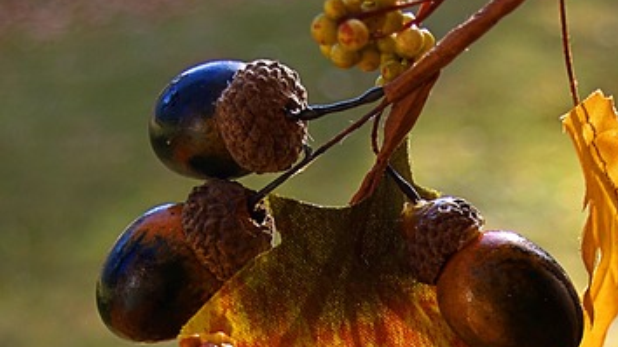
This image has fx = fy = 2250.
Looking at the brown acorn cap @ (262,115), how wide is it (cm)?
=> 1.7
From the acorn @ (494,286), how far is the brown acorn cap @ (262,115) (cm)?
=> 4.5
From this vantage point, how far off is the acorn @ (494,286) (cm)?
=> 35.0
